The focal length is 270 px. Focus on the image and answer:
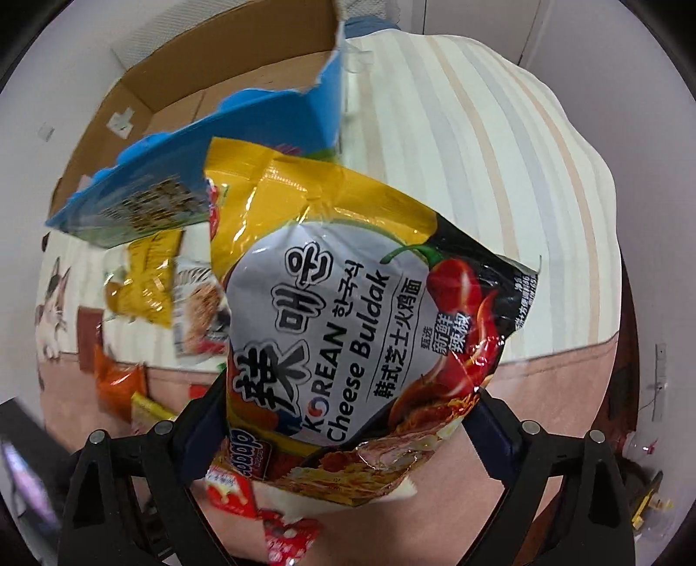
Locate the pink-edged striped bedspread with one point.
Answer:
(478, 130)

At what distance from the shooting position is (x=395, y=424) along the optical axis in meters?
0.079

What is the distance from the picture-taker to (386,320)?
7.5 cm

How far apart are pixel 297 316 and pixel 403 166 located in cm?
20.8

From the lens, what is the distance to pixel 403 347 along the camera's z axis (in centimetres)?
7.6

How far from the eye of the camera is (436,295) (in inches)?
3.00

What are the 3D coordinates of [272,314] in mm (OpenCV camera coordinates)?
(-20, 5, 71)

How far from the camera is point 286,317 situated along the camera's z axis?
2.82 inches

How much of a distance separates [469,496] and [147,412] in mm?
312

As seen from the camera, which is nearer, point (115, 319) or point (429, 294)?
point (429, 294)

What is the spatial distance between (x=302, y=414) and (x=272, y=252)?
0.049 m

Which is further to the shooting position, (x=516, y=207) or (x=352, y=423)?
(x=516, y=207)

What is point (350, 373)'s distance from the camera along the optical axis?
76 mm

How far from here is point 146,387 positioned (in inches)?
8.25

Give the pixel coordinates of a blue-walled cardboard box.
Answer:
[182,96]

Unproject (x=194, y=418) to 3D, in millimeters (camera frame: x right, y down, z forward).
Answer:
(-51, 42, 74)

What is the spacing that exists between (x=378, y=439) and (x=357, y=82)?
0.358m

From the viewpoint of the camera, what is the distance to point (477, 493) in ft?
0.540
